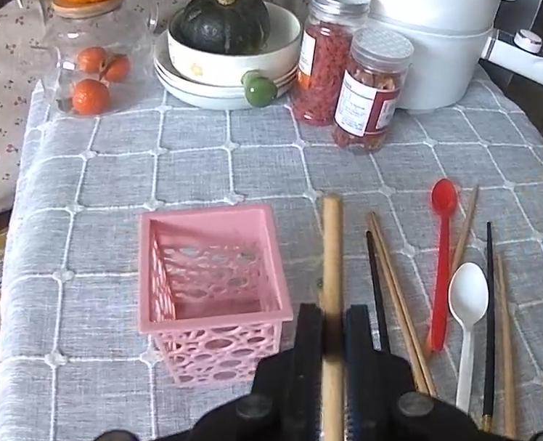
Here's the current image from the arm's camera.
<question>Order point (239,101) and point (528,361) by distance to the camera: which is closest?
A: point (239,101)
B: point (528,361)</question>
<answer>B: point (528,361)</answer>
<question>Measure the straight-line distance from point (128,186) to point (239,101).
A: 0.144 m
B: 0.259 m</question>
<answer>A: 0.144 m</answer>
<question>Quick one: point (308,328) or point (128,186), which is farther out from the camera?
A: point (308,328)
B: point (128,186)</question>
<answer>B: point (128,186)</answer>
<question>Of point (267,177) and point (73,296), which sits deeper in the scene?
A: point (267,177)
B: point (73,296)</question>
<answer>A: point (267,177)</answer>
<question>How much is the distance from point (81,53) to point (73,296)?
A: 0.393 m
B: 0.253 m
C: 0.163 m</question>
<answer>B: 0.253 m</answer>
